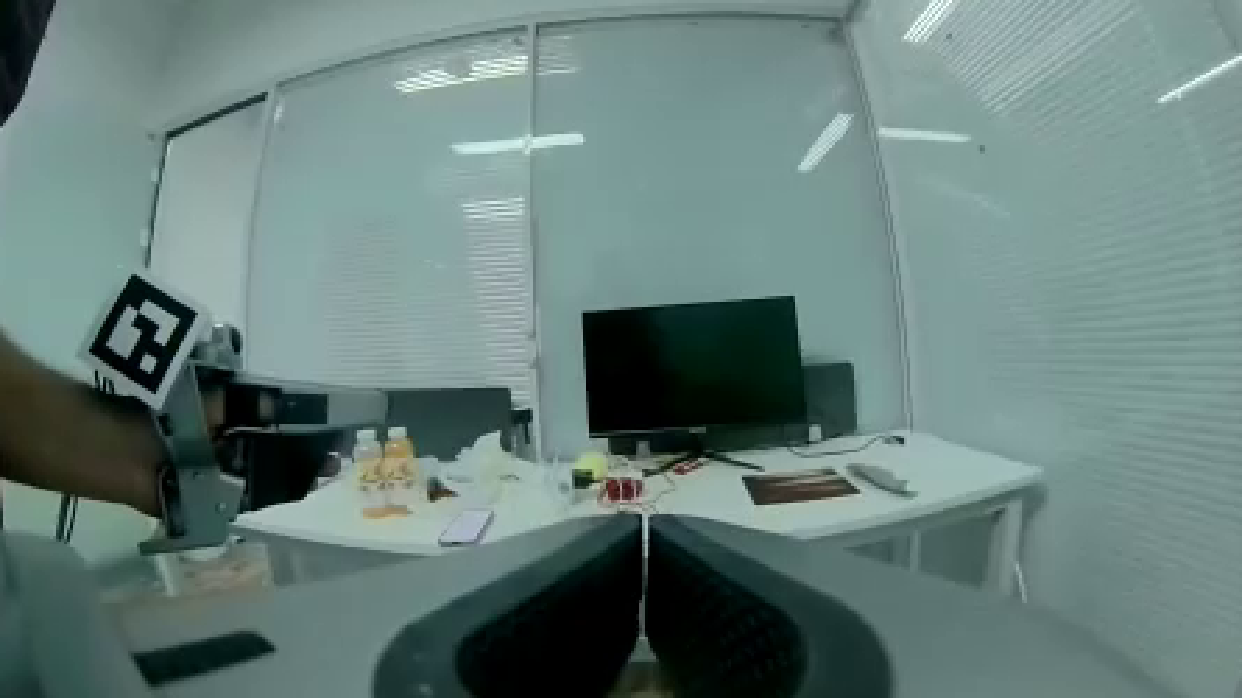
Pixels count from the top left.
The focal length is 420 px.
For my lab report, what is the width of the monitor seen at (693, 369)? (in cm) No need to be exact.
36 centimetres
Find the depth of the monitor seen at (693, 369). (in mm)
1173 millimetres
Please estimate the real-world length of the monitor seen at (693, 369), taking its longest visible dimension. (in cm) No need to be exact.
62 centimetres
